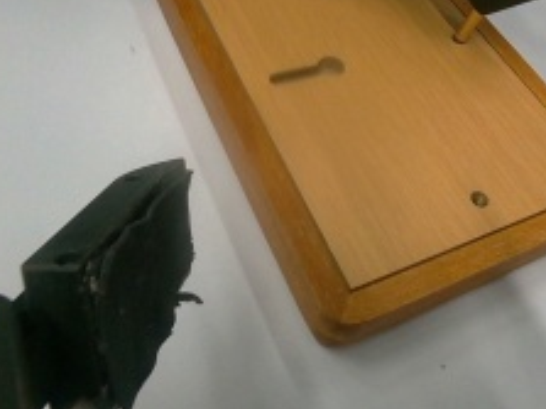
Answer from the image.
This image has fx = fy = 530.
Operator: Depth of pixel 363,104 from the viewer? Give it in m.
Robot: It's 0.176 meters away.
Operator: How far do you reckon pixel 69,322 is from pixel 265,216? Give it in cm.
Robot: Just about 9.4 centimeters.
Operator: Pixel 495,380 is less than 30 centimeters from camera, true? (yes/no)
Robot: yes
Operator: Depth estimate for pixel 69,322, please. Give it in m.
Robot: 0.071 meters or so.
